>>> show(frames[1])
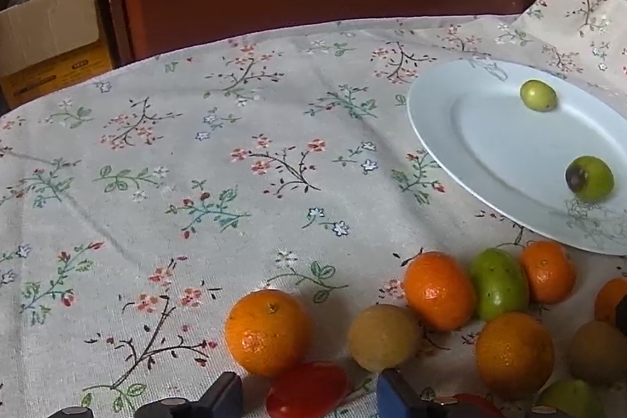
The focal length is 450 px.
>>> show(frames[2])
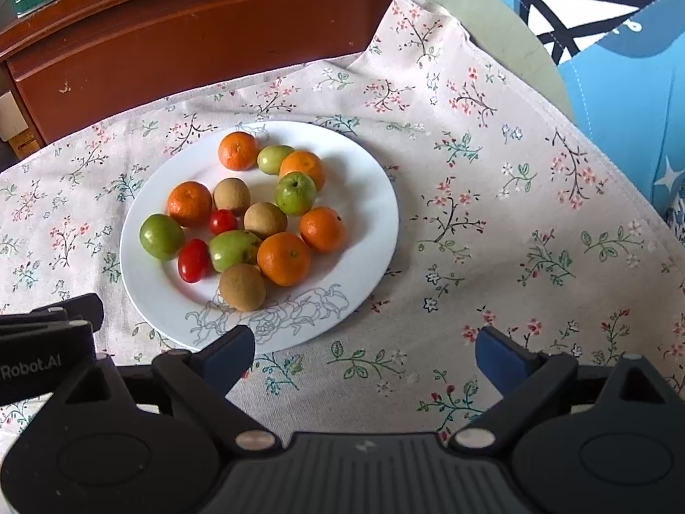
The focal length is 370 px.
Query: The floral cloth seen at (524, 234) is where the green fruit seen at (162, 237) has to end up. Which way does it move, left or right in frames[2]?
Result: right
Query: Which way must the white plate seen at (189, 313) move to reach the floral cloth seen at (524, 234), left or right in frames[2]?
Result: right
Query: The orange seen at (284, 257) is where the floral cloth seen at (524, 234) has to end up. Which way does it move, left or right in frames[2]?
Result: left
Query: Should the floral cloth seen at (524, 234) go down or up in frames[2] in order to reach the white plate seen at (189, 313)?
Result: down
